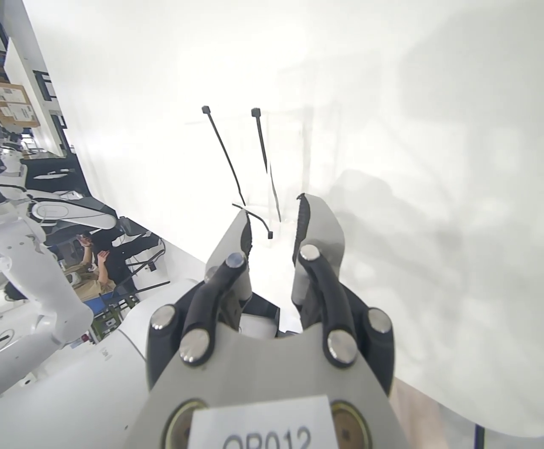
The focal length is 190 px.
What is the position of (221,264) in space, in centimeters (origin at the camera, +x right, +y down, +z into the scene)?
(-2.9, 2.4, 8.5)

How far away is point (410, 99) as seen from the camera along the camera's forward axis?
0.105m

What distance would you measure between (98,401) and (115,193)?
0.435 m

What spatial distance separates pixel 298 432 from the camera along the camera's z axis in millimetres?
43

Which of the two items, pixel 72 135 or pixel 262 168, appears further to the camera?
pixel 72 135

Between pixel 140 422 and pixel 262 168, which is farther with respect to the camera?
pixel 262 168

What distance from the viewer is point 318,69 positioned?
5.02 inches

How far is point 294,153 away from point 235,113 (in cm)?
7.8

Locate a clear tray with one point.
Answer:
(288, 164)

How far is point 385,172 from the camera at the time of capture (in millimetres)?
122

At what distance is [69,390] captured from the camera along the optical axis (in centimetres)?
34.5

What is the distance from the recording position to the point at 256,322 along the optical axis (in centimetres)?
68.4

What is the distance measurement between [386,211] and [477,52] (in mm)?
86

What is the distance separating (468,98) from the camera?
9.2cm

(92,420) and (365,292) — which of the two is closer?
(365,292)

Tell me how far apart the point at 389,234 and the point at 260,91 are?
152 millimetres

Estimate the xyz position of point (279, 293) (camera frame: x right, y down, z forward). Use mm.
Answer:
(-6, 95, 217)

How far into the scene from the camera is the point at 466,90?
92 mm
